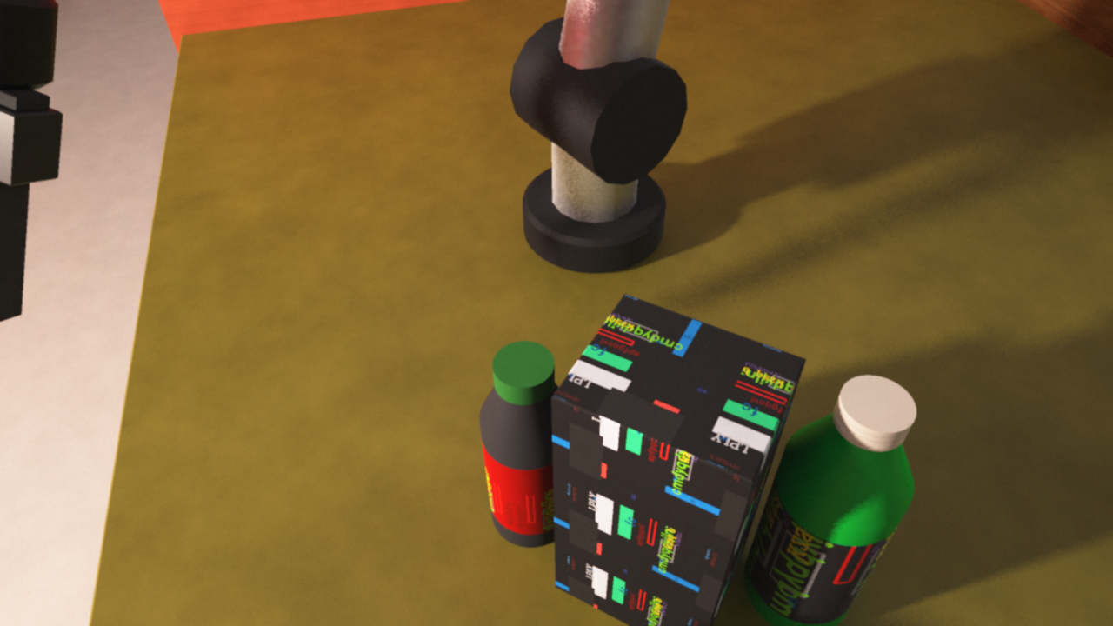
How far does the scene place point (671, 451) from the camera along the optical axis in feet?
0.976

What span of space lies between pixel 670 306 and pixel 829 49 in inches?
18.57

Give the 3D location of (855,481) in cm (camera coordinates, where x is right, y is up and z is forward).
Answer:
(12.6, -7.1, 32.8)

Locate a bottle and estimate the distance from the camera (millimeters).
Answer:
(832,507), 335 millimeters

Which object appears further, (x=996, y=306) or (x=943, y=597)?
(x=996, y=306)

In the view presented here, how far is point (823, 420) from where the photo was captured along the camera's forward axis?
1.134 feet

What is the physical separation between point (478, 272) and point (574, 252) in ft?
0.262

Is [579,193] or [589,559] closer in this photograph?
[589,559]

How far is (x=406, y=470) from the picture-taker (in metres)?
0.489

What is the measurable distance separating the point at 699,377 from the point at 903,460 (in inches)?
3.87

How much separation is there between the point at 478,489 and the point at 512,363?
13.8cm

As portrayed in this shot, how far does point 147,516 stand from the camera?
18.42 inches

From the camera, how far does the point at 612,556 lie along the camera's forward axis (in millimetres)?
376

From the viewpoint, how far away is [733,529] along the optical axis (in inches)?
12.23

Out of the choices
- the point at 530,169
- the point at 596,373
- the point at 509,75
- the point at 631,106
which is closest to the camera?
the point at 596,373

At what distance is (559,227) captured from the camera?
605 millimetres

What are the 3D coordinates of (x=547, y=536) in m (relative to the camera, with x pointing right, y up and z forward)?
(-0.005, -0.129, 0.446)

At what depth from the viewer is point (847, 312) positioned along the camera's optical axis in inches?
23.03
